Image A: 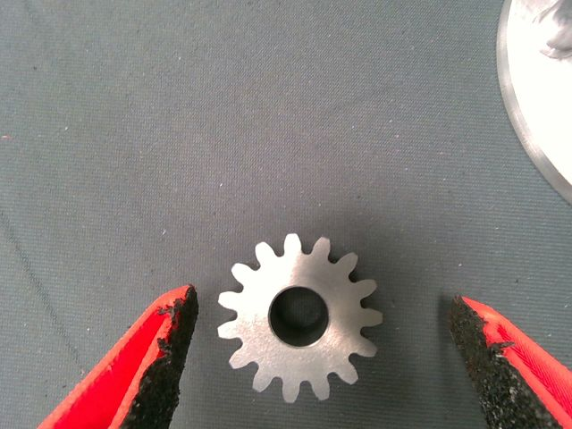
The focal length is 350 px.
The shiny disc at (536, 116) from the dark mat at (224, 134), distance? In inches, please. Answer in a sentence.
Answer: Measured in 3D, the distance from the shiny disc at (536, 116) to the dark mat at (224, 134) is 4 inches.
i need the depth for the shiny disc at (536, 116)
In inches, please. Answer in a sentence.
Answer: Measured from the camera, the shiny disc at (536, 116) is 4 inches away.
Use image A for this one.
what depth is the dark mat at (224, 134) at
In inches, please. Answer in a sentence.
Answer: From the lens, the dark mat at (224, 134) is about 5 inches away.
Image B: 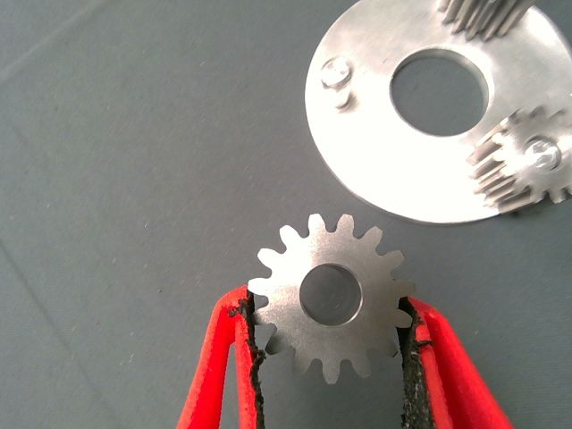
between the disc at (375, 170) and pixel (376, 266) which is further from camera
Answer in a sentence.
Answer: For the disc at (375, 170) versus pixel (376, 266), the deeper object is the disc at (375, 170).
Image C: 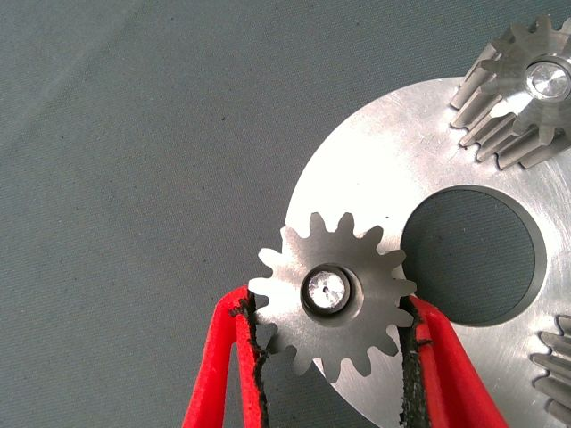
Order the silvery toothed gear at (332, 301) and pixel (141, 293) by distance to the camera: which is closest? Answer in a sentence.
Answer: Weighing the silvery toothed gear at (332, 301) against pixel (141, 293) for camera distance, the nearer is the silvery toothed gear at (332, 301).
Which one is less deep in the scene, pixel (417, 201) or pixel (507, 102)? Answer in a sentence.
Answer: In this photo, of pixel (417, 201) and pixel (507, 102), the one closer to the camera is pixel (507, 102).
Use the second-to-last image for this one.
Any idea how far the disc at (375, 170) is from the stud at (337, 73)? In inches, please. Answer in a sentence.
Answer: The real-world distance between the disc at (375, 170) and the stud at (337, 73) is approximately 2 inches.
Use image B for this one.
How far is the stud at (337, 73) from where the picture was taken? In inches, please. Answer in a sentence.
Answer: From where the picture was taken, the stud at (337, 73) is about 6 inches away.
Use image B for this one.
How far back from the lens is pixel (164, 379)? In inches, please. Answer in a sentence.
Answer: The image puts pixel (164, 379) at a depth of 7 inches.
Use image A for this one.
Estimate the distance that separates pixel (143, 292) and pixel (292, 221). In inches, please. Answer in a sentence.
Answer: The 3D distance between pixel (143, 292) and pixel (292, 221) comes to 2 inches.
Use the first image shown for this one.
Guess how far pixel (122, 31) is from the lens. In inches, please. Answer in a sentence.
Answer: The distance from the camera to pixel (122, 31) is 5 inches.
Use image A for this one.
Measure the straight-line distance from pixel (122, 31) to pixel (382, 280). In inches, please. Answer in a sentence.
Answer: The estimated distance from pixel (382, 280) to pixel (122, 31) is 5 inches.
